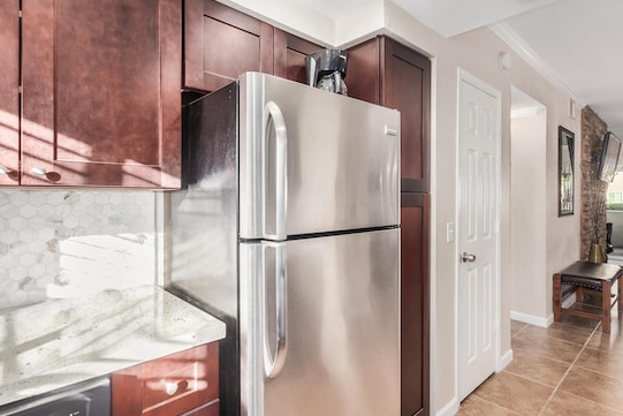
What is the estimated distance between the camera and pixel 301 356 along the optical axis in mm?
1235

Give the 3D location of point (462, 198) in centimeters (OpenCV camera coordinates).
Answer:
(99, -6, 232)

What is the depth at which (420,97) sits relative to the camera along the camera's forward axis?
6.52 feet

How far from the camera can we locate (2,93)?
3.40 ft

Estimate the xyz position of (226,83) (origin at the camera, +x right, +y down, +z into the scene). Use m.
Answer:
(-0.36, -0.53, 1.52)

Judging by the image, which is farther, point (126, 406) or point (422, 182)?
point (422, 182)

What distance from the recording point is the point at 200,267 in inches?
56.5

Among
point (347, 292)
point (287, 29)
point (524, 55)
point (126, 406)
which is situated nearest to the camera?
point (126, 406)

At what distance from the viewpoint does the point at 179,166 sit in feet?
4.58

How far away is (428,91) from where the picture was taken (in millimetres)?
2041

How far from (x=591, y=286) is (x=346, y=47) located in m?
3.64

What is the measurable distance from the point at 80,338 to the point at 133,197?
720 mm

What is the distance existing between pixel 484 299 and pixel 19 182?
2.73 m

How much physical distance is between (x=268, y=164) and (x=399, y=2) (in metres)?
1.22

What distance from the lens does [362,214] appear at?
1447mm

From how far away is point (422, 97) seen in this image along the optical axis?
199 centimetres

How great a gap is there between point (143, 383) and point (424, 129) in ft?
5.72

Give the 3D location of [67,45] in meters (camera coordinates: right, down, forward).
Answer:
(-0.77, -0.51, 1.14)

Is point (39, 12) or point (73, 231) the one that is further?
point (73, 231)

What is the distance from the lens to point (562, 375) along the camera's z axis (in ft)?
9.04

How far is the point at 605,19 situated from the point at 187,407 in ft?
11.3

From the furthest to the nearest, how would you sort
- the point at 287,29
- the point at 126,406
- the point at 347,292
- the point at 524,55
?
1. the point at 524,55
2. the point at 287,29
3. the point at 347,292
4. the point at 126,406
